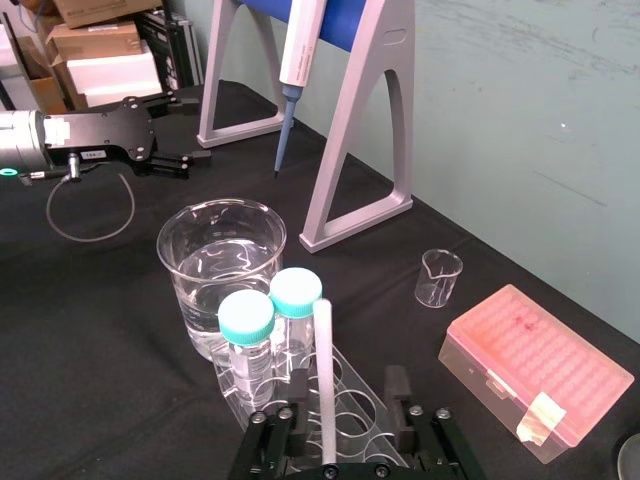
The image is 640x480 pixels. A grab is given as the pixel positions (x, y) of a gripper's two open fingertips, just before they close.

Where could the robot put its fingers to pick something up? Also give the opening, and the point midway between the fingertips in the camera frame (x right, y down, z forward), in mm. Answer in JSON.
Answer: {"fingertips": [[406, 272], [464, 293]], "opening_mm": 60, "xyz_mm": [113, 37, 403]}

